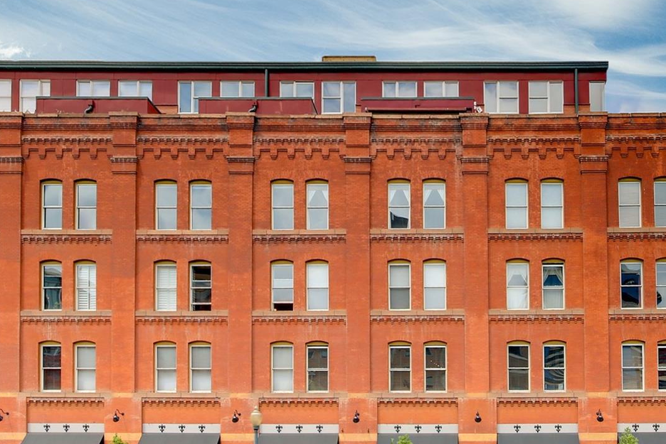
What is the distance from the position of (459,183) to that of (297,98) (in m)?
8.41

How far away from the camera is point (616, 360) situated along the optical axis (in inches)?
1887

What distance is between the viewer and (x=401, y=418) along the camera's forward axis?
1872 inches

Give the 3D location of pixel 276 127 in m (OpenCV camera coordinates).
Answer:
(-2.48, -4.15, 48.84)

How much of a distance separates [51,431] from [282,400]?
1010 cm

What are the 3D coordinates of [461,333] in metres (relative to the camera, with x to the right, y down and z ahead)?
(5.58, 4.84, 48.08)

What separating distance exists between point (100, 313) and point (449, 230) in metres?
15.7

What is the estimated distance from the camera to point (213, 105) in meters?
50.4

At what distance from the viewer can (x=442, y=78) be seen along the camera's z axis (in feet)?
180

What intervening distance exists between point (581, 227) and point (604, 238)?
110 centimetres

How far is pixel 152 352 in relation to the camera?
47928 millimetres

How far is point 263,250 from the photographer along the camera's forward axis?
48.6 metres

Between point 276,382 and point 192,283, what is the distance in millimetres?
5701

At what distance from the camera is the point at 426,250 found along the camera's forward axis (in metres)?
48.6

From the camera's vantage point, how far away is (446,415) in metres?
47.6

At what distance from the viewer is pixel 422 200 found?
160ft

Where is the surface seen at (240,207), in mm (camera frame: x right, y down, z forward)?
(-4065, -634, 48500)

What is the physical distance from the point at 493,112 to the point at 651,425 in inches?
656
